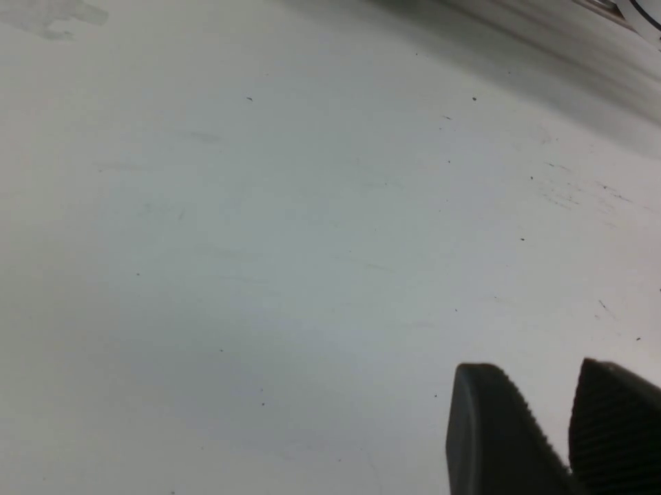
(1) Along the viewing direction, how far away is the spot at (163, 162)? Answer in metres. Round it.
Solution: 0.28 metres
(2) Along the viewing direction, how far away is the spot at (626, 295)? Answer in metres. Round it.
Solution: 0.36 metres
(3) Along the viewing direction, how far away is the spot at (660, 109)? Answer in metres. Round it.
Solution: 0.58 metres
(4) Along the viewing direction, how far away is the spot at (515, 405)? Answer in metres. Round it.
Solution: 0.10 metres
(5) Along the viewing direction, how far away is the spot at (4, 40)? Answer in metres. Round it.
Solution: 0.29 metres
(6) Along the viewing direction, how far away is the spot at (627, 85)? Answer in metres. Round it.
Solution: 0.59 metres
